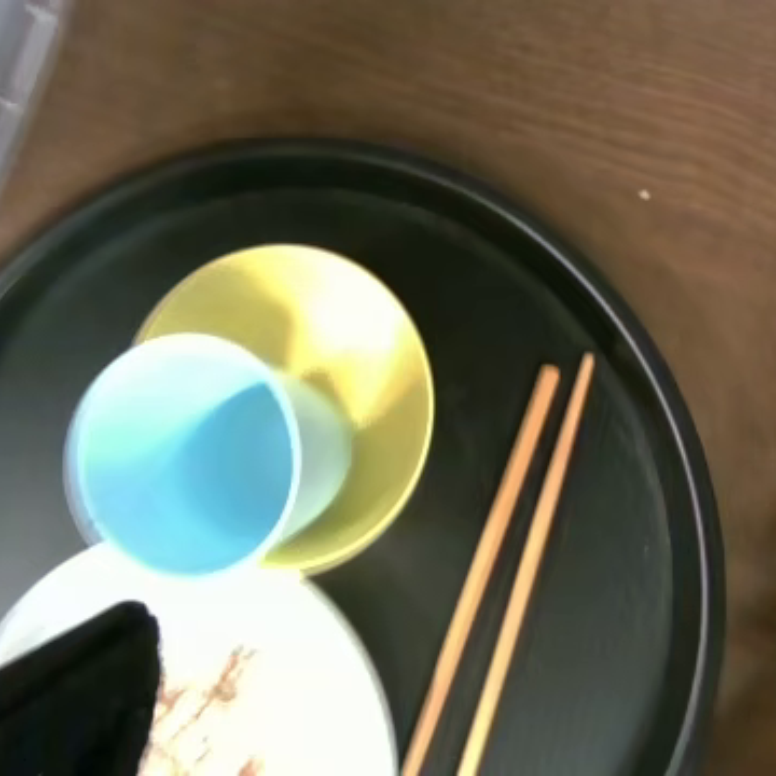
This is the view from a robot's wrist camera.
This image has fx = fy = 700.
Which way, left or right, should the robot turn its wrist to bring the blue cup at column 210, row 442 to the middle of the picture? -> Left
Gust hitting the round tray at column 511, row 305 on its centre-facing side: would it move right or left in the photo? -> Right
